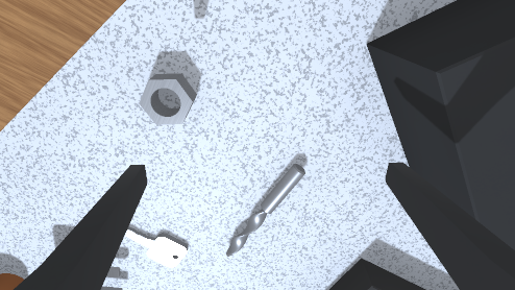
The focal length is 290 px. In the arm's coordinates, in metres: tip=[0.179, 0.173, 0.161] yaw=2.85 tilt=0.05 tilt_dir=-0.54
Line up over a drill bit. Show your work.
Drill bit: pixel (268, 207)
Where the gripper would land: (263, 116)
Error right in the picture ≈ 0.004 m
Error up in the picture ≈ -0.059 m
Picture right, in the arm's axes = (cos(yaw), sin(yaw)) = (cos(2.85), sin(2.85)) = (-0.958, 0.287)
Picture up, in the arm's axes = (-sin(yaw), cos(yaw)) = (-0.287, -0.958)
Move = error right * picture right + error up * picture up = 0.004 * (-0.958, 0.287) + (-0.059) * (-0.287, -0.958) = (0.013, 0.058) m
New position = tip + move = (0.179, 0.173) + (0.013, 0.058) = (0.192, 0.231) m
Length of the move = sqrt(0.013^2 + 0.058^2) = 0.059 m
Already lined up (within 0.02 m)? 0.059 >= 0.02, so no
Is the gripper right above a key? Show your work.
Key: pixel (161, 246)
Where the gripper would land: (263, 116)
Error right in the picture ≈ -0.073 m
Error up in the picture ≈ -0.100 m
Picture right, in the arm's axes = (cos(yaw), sin(yaw)) = (cos(2.85), sin(2.85)) = (-0.958, 0.287)
Picture up, in the arm's axes = (-sin(yaw), cos(yaw)) = (-0.287, -0.958)
Move = error right * picture right + error up * picture up = -0.073 * (-0.958, 0.287) + (-0.100) * (-0.287, -0.958) = (0.099, 0.075) m
New position = tip + move = (0.179, 0.173) + (0.099, 0.075) = (0.278, 0.248) m
Length of the move = sqrt(0.099^2 + 0.075^2) = 0.124 m
Lined up (within 0.02 m)? 0.124 >= 0.02, so no
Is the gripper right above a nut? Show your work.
Nut: pixel (155, 104)
Where the gripper would land: (263, 116)
Error right in the picture ≈ -0.061 m
Error up in the picture ≈ 0.010 m
Picture right, in the arm's axes = (cos(yaw), sin(yaw)) = (cos(2.85), sin(2.85)) = (-0.958, 0.287)
Picture up, in the arm's axes = (-sin(yaw), cos(yaw)) = (-0.287, -0.958)
Move = error right * picture right + error up * picture up = -0.061 * (-0.958, 0.287) + 0.010 * (-0.287, -0.958) = (0.056, -0.027) m
New position = tip + move = (0.179, 0.173) + (0.056, -0.027) = (0.235, 0.146) m
Length of the move = sqrt(0.056^2 + (-0.027)^2) = 0.062 m
Lined up (within 0.02 m)? 0.062 >= 0.02, so no
